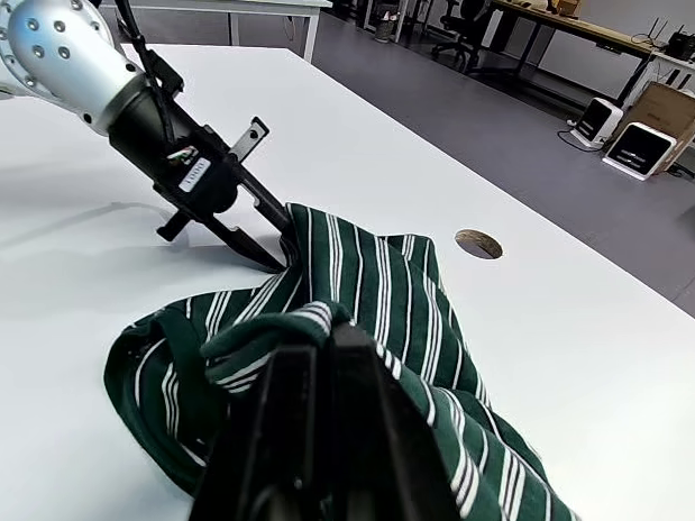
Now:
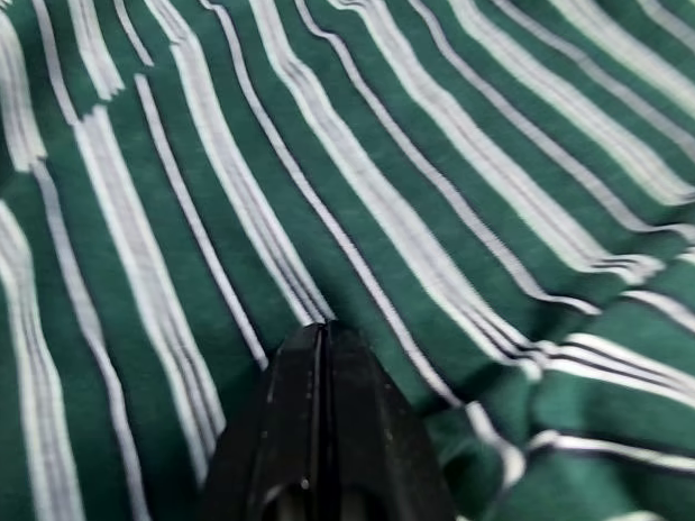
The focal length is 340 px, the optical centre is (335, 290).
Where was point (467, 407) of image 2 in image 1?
moved
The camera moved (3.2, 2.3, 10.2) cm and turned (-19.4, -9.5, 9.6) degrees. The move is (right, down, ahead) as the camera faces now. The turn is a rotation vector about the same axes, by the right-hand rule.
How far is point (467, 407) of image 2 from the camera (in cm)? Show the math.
In image 1: it moved, so can't triangulate
Depth by eye ≈ 7.9 cm
